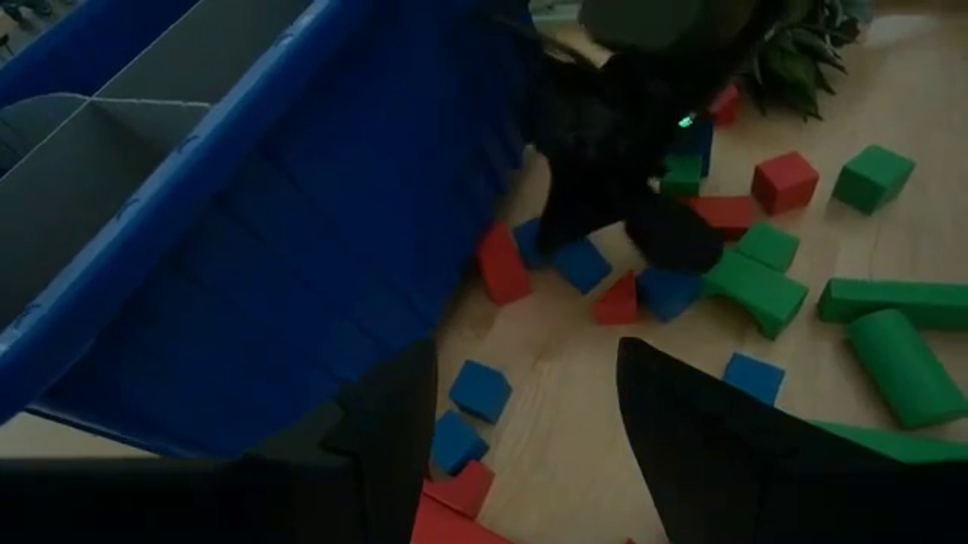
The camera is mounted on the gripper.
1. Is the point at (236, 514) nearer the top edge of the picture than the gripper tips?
Nope.
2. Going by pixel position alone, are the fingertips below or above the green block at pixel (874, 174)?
In the 2D image, the fingertips are below the green block at pixel (874, 174).
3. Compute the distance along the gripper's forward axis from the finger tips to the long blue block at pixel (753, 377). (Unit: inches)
Still 6.0 in.
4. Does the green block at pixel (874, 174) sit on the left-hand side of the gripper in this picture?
nope
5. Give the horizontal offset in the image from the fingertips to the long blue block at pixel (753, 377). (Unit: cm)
That's 14.6 cm right.
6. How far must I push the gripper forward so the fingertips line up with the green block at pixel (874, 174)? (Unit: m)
Something like 0.237 m.
